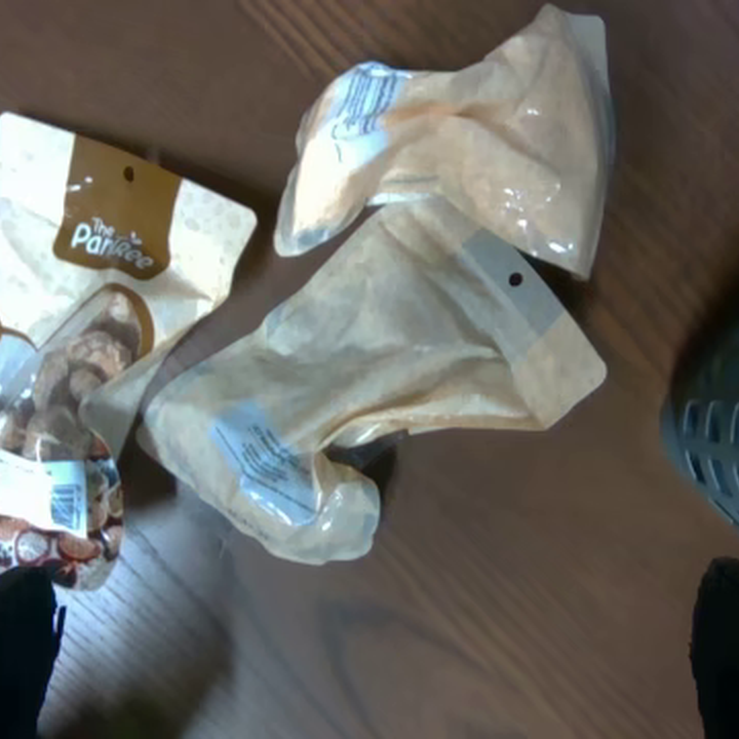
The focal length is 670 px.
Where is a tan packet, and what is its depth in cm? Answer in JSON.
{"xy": [423, 339], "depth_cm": 33.9}
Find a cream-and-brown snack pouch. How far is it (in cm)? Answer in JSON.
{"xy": [109, 243], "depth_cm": 35.9}
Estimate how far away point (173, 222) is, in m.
0.34
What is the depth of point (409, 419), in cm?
33.1
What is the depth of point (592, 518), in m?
0.39
